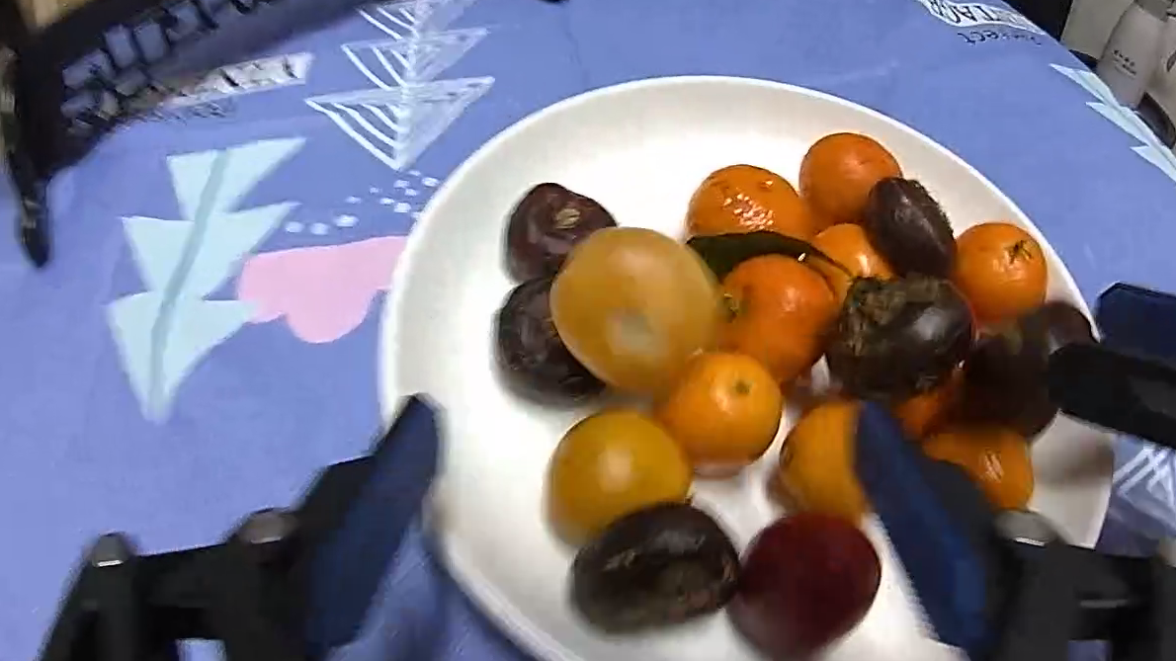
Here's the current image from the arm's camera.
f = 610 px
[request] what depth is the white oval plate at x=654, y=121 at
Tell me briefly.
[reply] 0.262m.
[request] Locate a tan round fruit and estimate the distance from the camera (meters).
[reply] x=636, y=310, 0.149m
